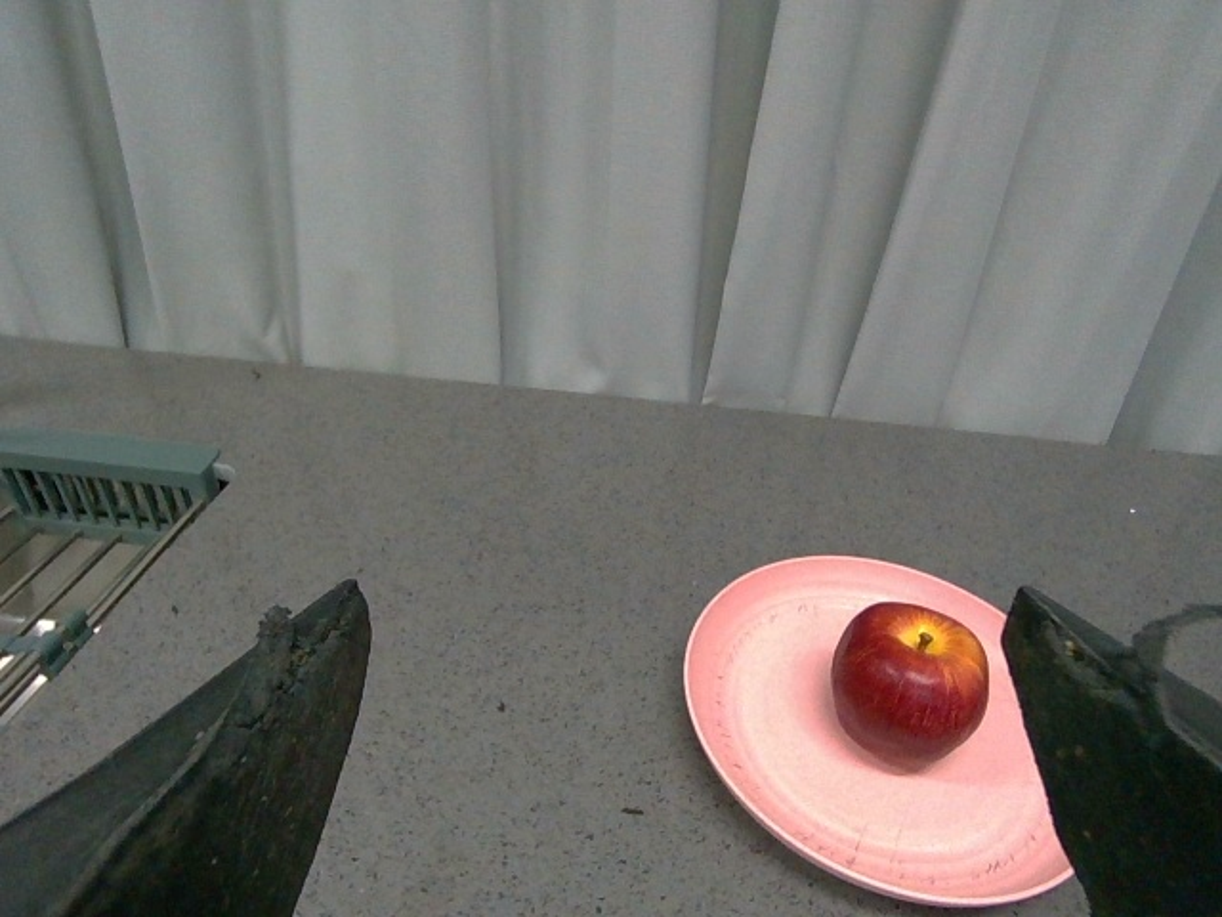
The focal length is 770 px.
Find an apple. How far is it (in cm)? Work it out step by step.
Pixel: (911, 677)
Edge pixels: (873, 755), (943, 615)
Span in the image = √((943 − 873)² + (755 − 615)²) = 157 px
True span ≈ 8.2 cm
Distance from the camera = focal length × true span / span in the image = 770 × 8.2 / 157 = 40.2 cm
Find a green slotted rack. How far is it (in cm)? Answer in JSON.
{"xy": [96, 488], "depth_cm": 63.5}
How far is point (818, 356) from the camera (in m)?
0.72
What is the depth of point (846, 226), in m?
0.65
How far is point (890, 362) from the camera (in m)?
0.70
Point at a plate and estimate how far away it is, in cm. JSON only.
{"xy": [785, 746], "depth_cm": 41.5}
